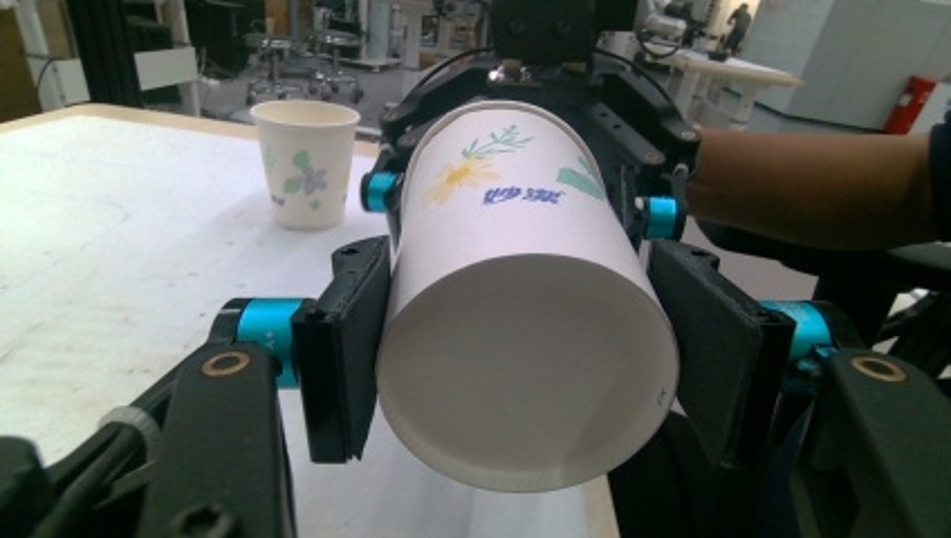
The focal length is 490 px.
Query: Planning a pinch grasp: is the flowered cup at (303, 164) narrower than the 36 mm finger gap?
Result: No
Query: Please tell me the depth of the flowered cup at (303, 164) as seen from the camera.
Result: 33.0 cm or so.
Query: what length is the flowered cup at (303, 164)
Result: I'd guess 10.1 cm.
